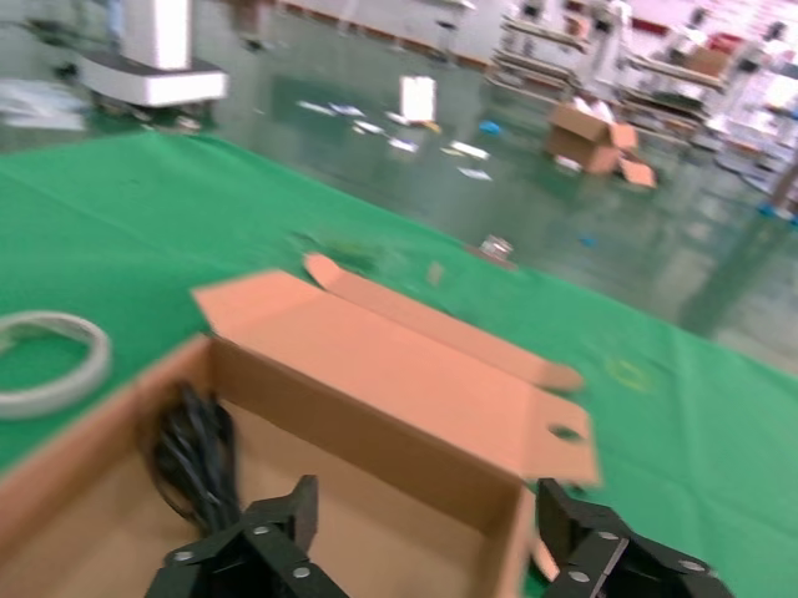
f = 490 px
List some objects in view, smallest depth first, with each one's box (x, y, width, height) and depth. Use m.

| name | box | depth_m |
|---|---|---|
| black coiled cable | [150, 384, 91, 153] | 0.292 |
| open cardboard box | [0, 255, 597, 343] | 0.313 |
| white tape roll | [0, 311, 111, 108] | 0.332 |
| white robot base | [79, 51, 149, 57] | 2.468 |
| open cardboard box | [545, 103, 92, 71] | 3.710 |
| blue plastic scrap | [479, 120, 23, 15] | 4.439 |

